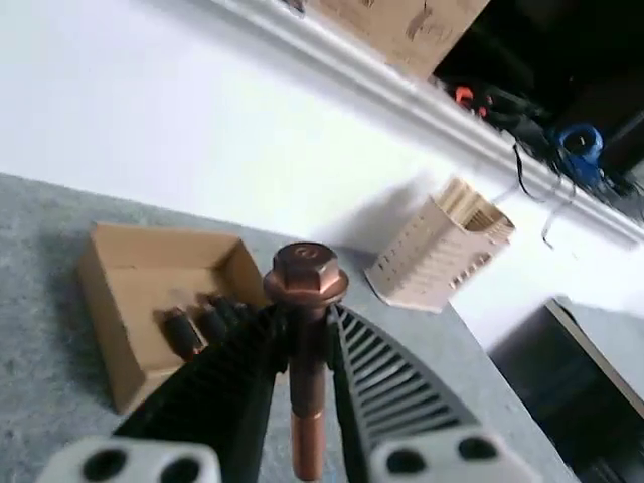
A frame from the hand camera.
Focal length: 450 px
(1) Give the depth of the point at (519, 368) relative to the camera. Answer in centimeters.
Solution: The camera is 129.1 cm from the point at (519, 368).
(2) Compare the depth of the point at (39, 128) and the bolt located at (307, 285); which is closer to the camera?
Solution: The closer one is the bolt located at (307, 285).
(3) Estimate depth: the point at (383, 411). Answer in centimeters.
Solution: I'd estimate 8.6 cm.
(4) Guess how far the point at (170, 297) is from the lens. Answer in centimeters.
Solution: Its depth is about 43.2 cm.
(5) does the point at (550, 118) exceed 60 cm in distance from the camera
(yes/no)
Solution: Yes.
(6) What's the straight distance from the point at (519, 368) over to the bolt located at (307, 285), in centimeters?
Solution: Straight line: 135.1 cm.
